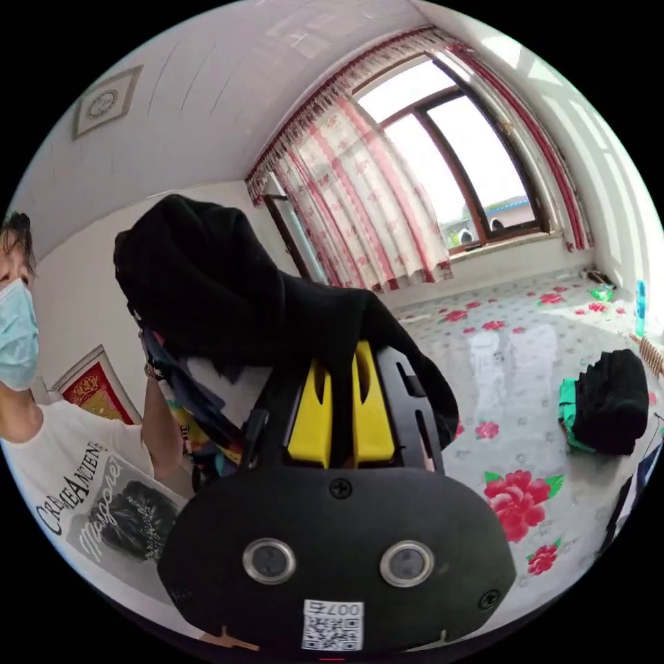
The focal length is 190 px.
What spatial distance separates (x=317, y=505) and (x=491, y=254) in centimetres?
187.5

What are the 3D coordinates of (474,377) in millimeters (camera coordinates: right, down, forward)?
(620, 167, 715)

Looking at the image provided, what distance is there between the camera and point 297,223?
2.171 m

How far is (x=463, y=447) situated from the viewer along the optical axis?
48.2 centimetres

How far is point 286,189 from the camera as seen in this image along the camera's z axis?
198.8 centimetres

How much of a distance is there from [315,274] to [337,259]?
33.8cm

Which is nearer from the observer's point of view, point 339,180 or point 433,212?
point 433,212

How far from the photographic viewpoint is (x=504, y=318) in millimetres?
934

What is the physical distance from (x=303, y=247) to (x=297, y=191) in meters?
0.740

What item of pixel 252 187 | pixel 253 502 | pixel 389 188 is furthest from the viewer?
pixel 252 187

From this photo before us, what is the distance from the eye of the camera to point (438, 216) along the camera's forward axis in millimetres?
1433

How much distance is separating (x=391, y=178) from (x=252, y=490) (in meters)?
2.009

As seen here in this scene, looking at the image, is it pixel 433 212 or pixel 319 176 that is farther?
pixel 319 176

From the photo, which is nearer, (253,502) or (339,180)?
(253,502)

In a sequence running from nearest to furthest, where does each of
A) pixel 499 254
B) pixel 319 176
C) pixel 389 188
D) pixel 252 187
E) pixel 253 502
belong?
pixel 253 502
pixel 499 254
pixel 389 188
pixel 319 176
pixel 252 187

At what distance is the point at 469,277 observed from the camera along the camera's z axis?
1391 millimetres

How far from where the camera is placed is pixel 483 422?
511mm

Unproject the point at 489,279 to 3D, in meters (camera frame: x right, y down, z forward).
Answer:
(1.332, -0.523, 1.293)

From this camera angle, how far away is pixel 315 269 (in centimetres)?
230.4

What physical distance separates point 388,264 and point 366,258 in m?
0.248

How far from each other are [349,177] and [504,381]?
2.074 metres

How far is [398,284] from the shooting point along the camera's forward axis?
6.016 ft

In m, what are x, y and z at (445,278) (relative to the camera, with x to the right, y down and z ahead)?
(0.996, -0.550, 1.507)
